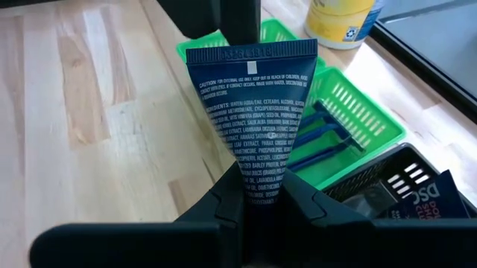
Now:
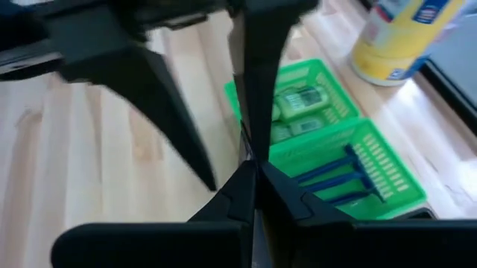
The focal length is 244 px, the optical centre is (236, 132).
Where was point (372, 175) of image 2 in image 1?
[346, 126]
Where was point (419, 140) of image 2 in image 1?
[383, 94]
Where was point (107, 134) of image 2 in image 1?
[34, 117]
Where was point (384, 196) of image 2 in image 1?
[362, 144]
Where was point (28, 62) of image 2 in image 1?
moved
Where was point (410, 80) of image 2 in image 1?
[364, 43]
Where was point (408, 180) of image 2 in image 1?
[385, 120]
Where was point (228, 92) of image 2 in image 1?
[179, 53]
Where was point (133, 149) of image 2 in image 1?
[68, 130]
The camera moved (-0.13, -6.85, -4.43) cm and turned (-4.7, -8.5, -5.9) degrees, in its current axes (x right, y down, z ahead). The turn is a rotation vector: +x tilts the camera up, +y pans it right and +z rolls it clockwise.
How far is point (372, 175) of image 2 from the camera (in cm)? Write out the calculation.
Match in image 1: (346, 126)
Lens distortion: small
With the camera's turn undone = (346, 126) rotated by (4.7, 8.5, 5.9) degrees = (395, 119)
Disparity in y = 119 - 175 = -56 px
Pixels from centre = 119 - 132 = -13 px
Depth = (focal length · move down - pixels from centre · move ahead) / disparity = (244 · (-6.85) - (-13) · (-4.43)) / (-56) = (-1671.4 - 57.59) / (-56) = -1728.99 / (-56) = 30.9 cm
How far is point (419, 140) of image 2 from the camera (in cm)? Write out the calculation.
Match in image 1: (383, 94)
Lens distortion: small
With the camera's turn undone = (383, 94) rotated by (4.7, 8.5, 5.9) degrees = (445, 87)
Disparity in y = 87 - 140 = -53 px
Pixels from centre = 87 - 132 = -45 px
Depth = (focal length · move down - pixels from centre · move ahead) / disparity = (244 · (-6.85) - (-45) · (-4.43)) / (-53) = (-1671.4 - 199.35) / (-53) = -1870.75 / (-53) = 35.3 cm
